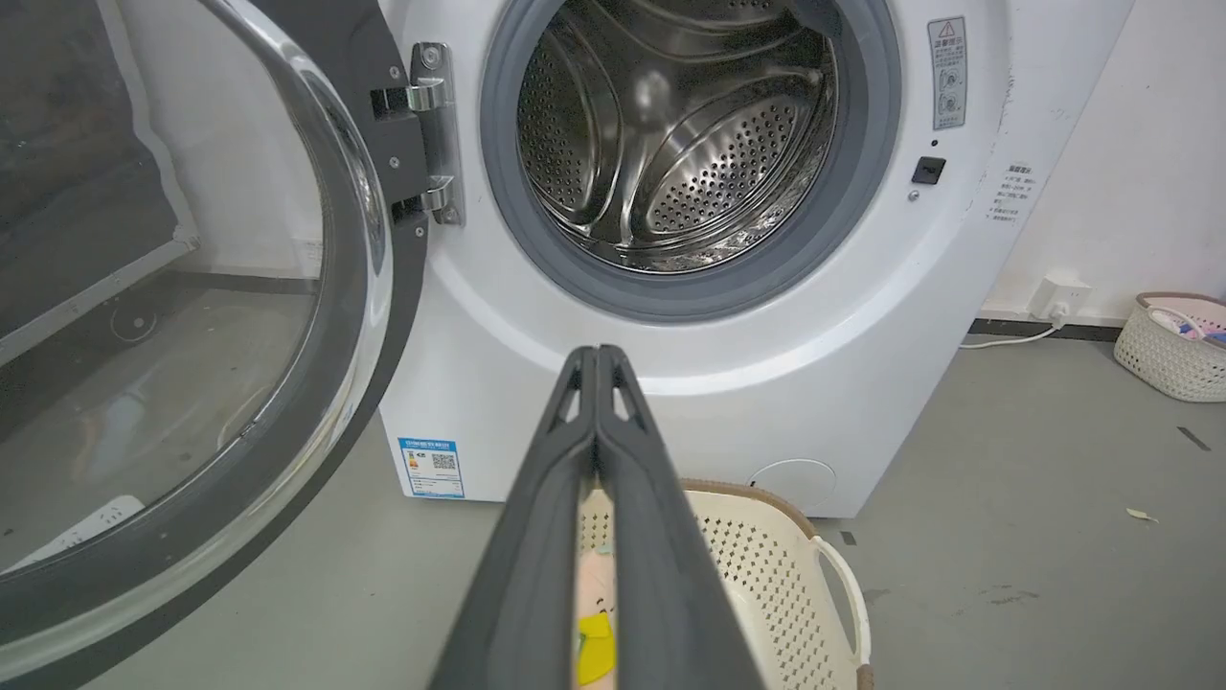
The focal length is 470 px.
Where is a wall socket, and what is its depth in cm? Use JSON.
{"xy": [1057, 290], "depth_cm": 99.9}
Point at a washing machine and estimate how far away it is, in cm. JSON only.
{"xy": [465, 185], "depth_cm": 40.6}
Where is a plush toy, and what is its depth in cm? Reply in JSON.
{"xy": [598, 571], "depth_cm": 42.6}
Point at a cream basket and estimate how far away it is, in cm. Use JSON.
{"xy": [768, 547], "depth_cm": 51.8}
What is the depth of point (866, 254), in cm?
43.1
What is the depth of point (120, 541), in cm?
24.0
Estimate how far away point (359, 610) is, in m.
0.526
